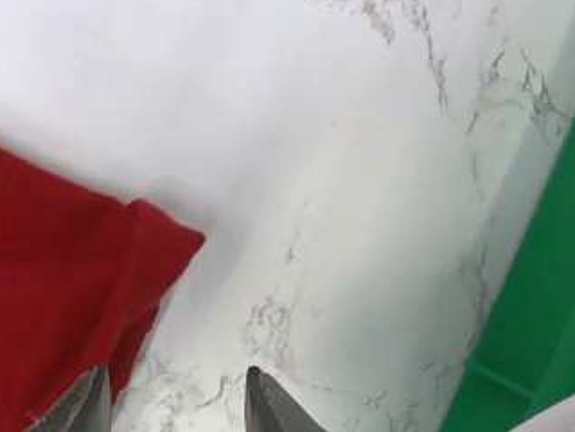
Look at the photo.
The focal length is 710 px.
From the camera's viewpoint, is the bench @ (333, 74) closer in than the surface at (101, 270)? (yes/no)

No.

